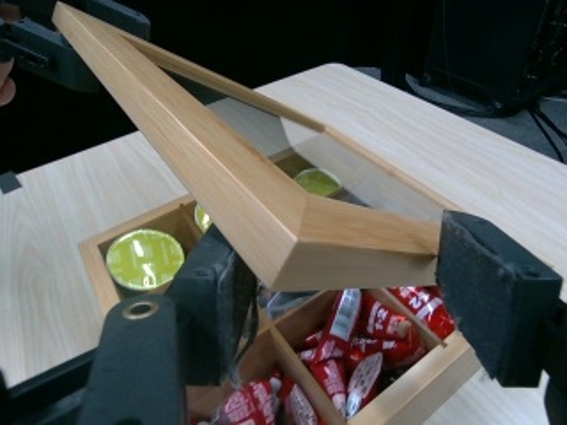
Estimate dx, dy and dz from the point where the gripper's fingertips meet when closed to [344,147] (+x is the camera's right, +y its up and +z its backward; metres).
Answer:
(0.039, 0.066, -0.239)

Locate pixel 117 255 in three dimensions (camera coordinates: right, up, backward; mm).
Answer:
(-119, -32, -289)

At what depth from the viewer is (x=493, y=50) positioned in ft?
4.86

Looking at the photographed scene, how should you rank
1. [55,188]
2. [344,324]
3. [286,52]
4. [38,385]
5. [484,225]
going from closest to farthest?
[38,385]
[484,225]
[344,324]
[55,188]
[286,52]

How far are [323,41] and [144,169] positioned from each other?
0.95 m

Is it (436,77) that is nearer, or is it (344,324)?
(344,324)

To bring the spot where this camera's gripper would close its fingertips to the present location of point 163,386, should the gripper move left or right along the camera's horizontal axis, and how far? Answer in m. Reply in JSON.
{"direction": "left", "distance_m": 0.032}

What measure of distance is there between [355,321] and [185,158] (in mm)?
171

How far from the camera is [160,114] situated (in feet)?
0.36

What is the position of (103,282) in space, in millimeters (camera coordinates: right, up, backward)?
(-121, -47, -270)

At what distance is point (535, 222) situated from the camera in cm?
36.1

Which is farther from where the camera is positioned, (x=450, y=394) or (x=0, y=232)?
(x=0, y=232)

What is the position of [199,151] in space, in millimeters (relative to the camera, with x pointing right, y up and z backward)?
(-19, 14, -90)

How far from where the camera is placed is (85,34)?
18.4 centimetres

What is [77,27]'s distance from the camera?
19.3 centimetres

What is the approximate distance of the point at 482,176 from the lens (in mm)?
419

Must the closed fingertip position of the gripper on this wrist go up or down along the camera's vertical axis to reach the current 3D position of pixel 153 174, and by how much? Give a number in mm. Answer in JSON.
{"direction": "up", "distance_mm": 53}

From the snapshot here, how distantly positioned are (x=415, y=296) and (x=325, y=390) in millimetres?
79

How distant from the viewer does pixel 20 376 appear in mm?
308

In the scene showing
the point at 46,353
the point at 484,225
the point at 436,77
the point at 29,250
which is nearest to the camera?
the point at 484,225

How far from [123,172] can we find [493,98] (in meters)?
1.63

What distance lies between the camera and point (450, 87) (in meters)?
1.70

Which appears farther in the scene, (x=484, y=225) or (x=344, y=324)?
(x=344, y=324)

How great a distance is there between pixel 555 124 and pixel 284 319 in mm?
1843

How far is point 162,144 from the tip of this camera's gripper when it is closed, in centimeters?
5.6

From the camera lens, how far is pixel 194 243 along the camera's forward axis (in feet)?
1.09

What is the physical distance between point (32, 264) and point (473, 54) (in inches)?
66.66
